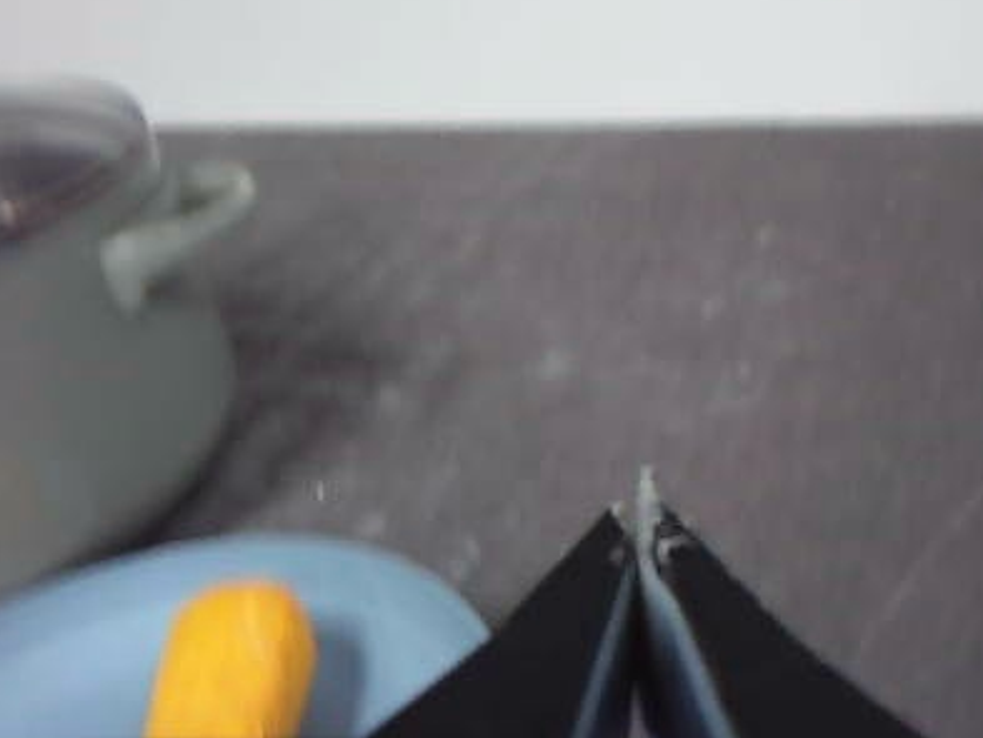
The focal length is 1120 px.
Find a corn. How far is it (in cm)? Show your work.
Location: (233, 681)
Edge pixels: (161, 665), (313, 665)
Span in the image = 313 - 161 = 152 px
Actual span: about 4.0 cm
Depth = focal length * actual span / span in the image = 1120 * 4.0 / 152 = 29.5 cm
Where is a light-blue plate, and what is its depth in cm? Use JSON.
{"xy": [46, 676], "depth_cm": 34.7}
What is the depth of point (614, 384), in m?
0.49
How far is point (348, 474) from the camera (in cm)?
44.8
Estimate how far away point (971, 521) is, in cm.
39.1
